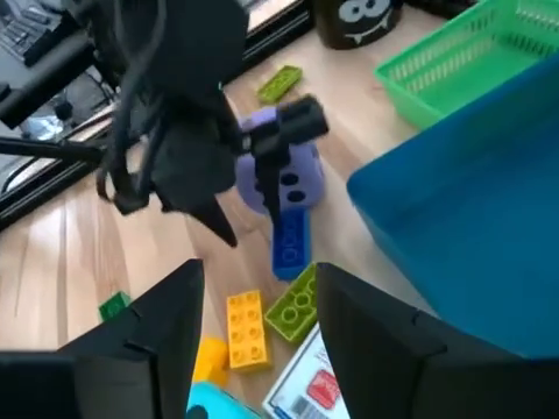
**Question:** Would a person carrying the studded plastic brick at (248, 359) over to the green basket at (509, 33) have to move it toward the right or the left side of the photo?
**Answer:** right

**Question:** In the image, to move the green basket at (509, 33) to the studded plastic brick at (248, 359), is the direction down or up?
**Answer:** down

